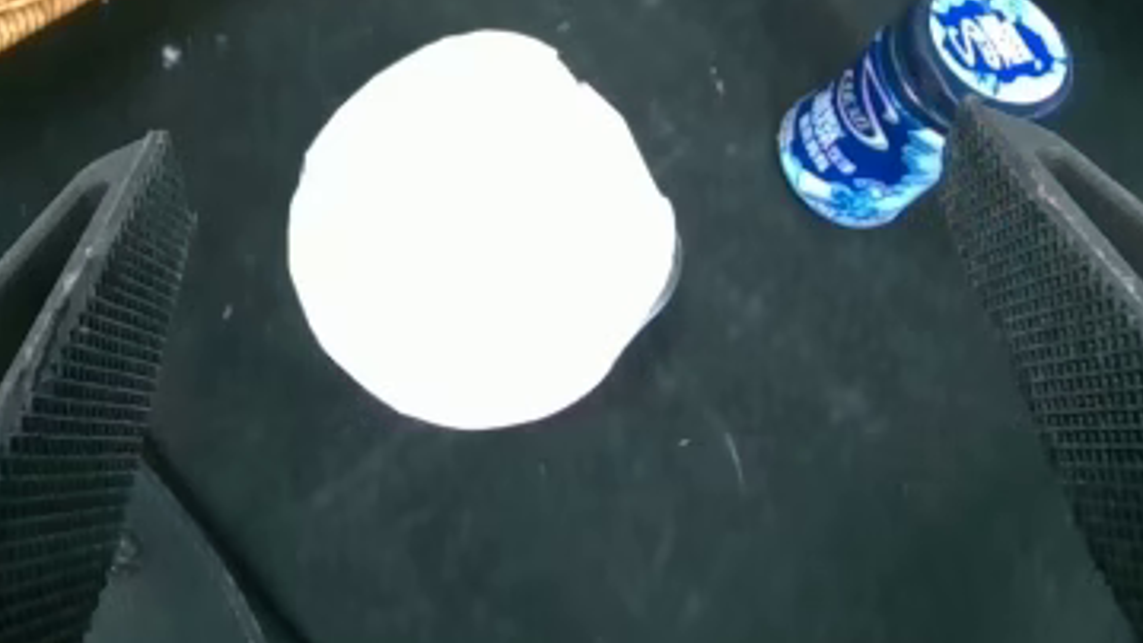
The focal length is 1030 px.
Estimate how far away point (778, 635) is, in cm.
27.4
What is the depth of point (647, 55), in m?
0.341
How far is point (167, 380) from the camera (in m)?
0.261
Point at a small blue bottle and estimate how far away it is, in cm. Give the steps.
Position in the image: (969, 46)
Opposite edges: (791, 186), (1043, 13)
Size in pixels = sqrt((1043 - 791)^2 + (186 - 13)^2) = 306 px
True size ≈ 8.7 cm
Depth = focal length * true size / size in pixels = 1030 * 8.7 / 306 = 29.3 cm
